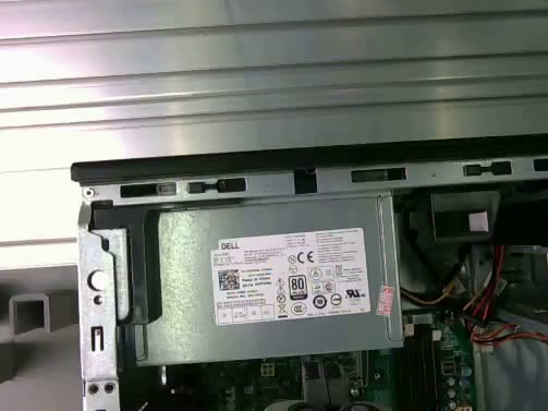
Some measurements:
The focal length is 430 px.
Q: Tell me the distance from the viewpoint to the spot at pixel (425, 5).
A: 38.7 cm
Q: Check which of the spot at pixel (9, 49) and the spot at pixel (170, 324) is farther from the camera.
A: the spot at pixel (9, 49)
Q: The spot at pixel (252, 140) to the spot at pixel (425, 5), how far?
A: 20.0 cm
